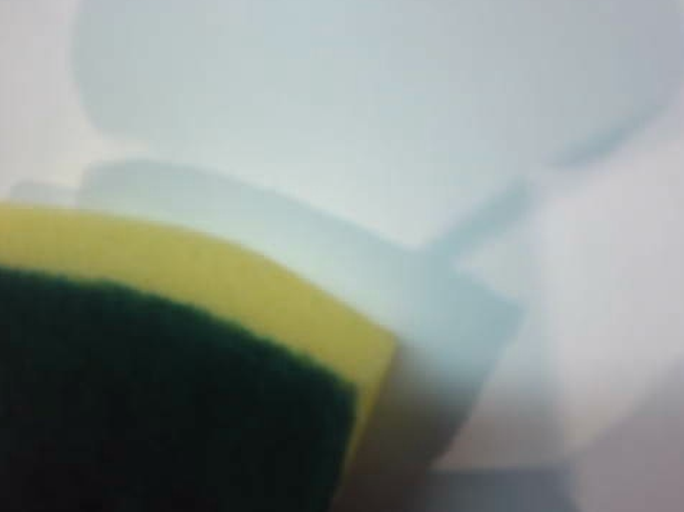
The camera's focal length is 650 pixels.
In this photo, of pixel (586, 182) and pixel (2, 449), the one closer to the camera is pixel (586, 182).
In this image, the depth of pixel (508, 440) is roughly 77 mm.
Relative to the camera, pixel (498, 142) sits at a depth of 72 mm.
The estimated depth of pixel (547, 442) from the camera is 74 mm.
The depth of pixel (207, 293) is 85 mm.
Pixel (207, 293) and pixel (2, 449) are 37 mm apart.
